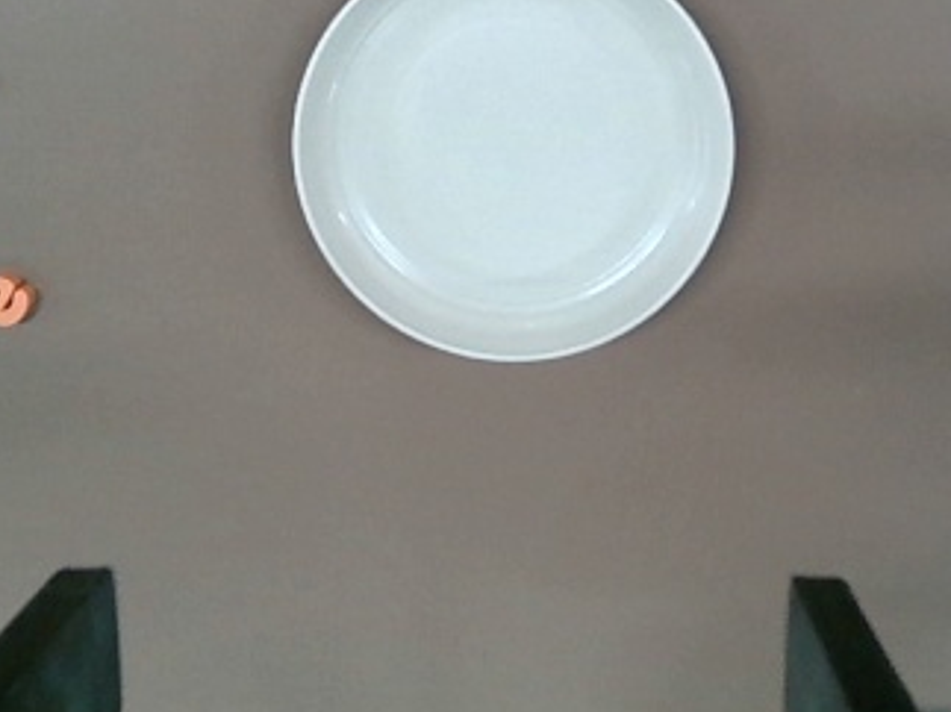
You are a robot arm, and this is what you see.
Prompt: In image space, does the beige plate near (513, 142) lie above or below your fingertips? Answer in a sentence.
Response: The beige plate near (513, 142) appears above the fingertips in the picture.

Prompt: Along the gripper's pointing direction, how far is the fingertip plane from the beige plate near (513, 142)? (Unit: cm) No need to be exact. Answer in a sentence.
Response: Ignoring sideways offset, the beige plate is ahead of the fingertips along the tool axis by 38 cm.

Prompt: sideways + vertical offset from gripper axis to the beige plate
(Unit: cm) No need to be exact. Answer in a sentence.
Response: To point right at the beige plate, I need to shift 0 cm to the right and 4 cm up.

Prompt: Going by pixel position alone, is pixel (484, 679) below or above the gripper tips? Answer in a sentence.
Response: Pixel (484, 679) appears below the gripper tips in the shot.

